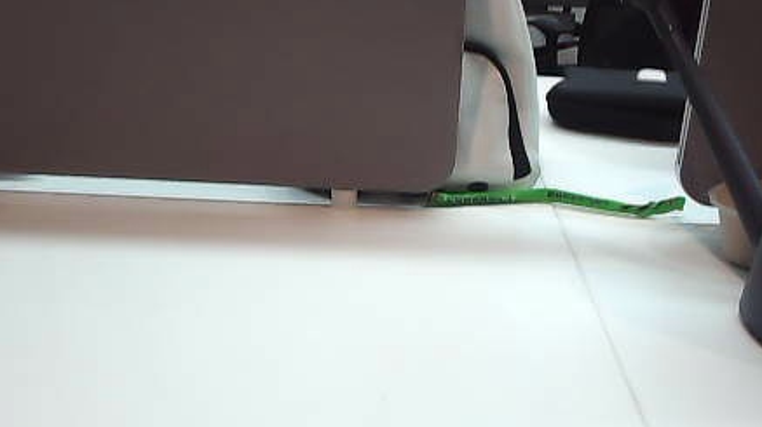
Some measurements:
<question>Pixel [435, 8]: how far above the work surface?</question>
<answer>It's 185 mm up.</answer>
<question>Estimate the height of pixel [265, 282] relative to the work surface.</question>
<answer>Its height is 0 mm.</answer>
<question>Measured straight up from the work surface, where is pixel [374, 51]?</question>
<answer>It's 147 mm up.</answer>
